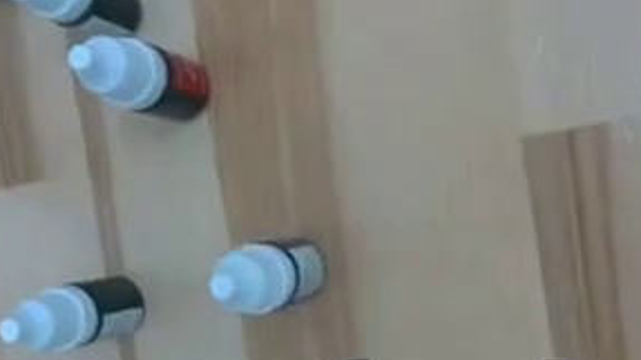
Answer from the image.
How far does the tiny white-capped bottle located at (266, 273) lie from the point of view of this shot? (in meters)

0.177 m, roughly.

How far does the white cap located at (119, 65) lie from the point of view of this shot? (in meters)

0.179 m, roughly.

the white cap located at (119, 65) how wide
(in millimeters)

It's about 16 mm across.

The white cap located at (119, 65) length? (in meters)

Approximately 0.025 m.

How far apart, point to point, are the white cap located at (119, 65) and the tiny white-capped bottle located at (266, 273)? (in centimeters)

Somewhere around 6.3 cm.

